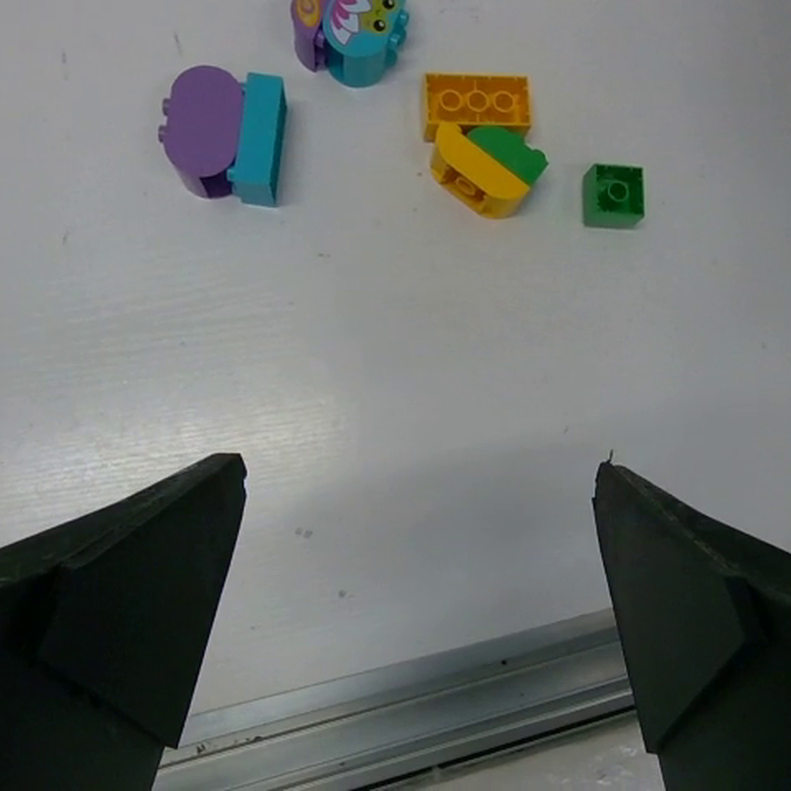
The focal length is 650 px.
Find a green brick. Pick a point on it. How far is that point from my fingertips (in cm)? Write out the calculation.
Where the fingertips would meet: at (415, 474), depth ≈ 14.9 cm
Green brick: at (615, 198), depth ≈ 38.8 cm
Forward = object depth - fingertip depth = 38.8 - 14.9 = 23.9 cm
Right of the fingertips ≈ 11.1 cm
Down from the fingertips ≈ -13.9 cm
Distance = √(forward² + right² + down²) = √(23.9² + 11.1² + (-13.9)²) = 29.8 cm
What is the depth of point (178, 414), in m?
0.359
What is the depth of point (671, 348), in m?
0.407
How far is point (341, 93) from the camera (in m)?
0.391
